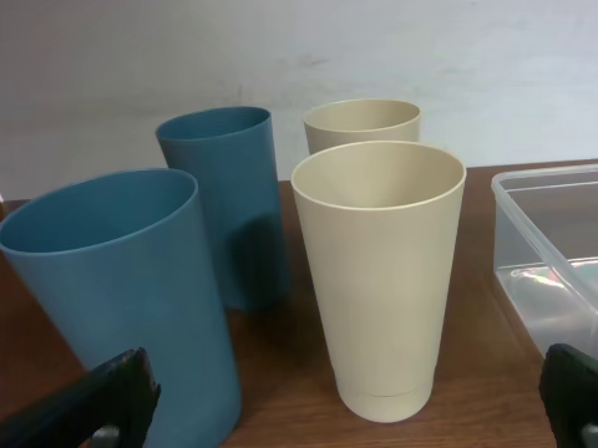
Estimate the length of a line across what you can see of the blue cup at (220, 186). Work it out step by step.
Real span: about 17.8 cm
Opposite edges: (211, 110), (235, 308)
Span in the image = sqrt((235 - 211)^2 + (308 - 110)^2) = 199 px
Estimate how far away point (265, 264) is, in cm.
35.6
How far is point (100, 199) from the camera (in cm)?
23.1
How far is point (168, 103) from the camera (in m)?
0.569
